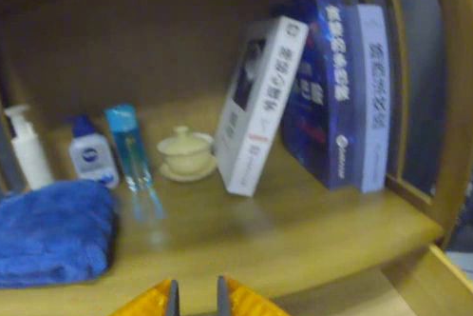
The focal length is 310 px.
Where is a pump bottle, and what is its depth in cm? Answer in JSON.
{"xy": [28, 148], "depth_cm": 42.1}
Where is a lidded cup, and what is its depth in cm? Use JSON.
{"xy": [186, 152], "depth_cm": 42.7}
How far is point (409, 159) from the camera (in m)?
0.749
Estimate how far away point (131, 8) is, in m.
0.436
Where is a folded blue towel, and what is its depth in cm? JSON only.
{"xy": [39, 233], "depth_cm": 27.2}
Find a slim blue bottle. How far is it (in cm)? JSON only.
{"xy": [131, 152], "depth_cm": 44.6}
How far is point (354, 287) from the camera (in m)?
0.334
